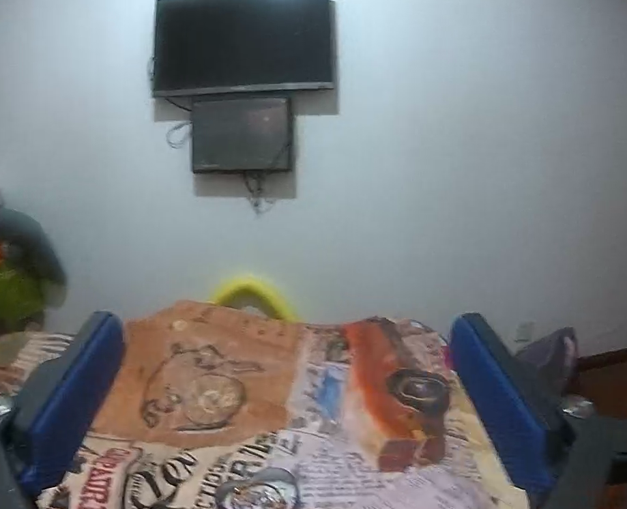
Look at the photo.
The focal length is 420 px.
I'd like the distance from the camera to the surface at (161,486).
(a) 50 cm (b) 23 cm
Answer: (a)
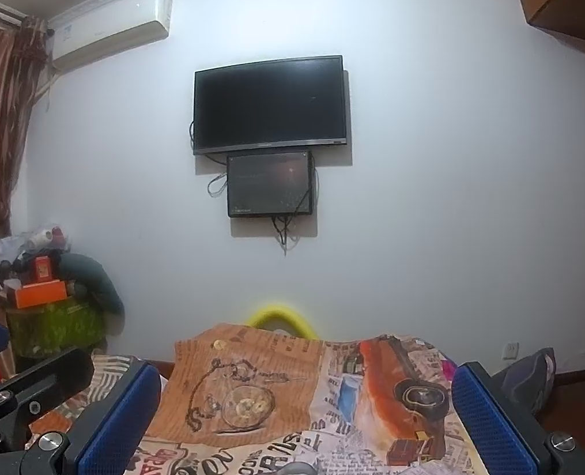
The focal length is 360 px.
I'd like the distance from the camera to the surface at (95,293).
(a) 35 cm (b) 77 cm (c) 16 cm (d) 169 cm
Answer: (d)
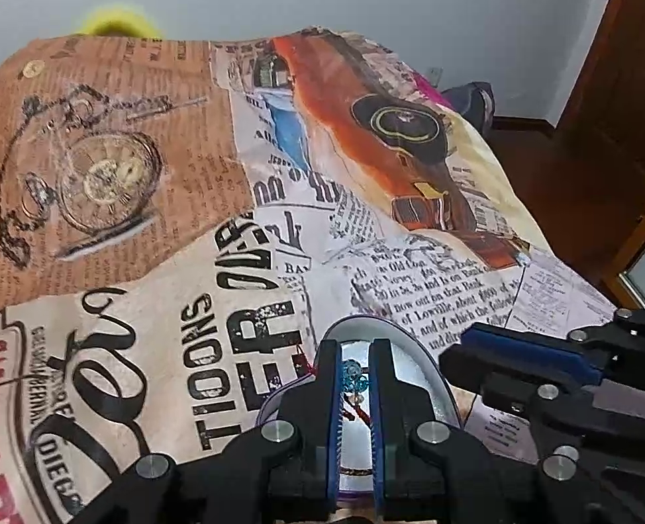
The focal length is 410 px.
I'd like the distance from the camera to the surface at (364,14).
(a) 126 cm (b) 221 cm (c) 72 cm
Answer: (a)
